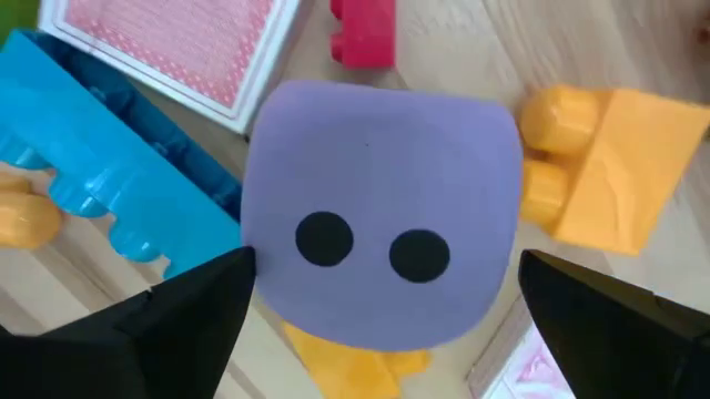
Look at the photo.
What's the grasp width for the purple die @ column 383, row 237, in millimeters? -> 81 millimeters.
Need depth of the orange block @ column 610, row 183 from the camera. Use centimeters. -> 14.1 centimeters.
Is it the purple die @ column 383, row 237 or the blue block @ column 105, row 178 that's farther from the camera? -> The blue block.
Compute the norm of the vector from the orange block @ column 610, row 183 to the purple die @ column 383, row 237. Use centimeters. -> 10.1 centimeters.
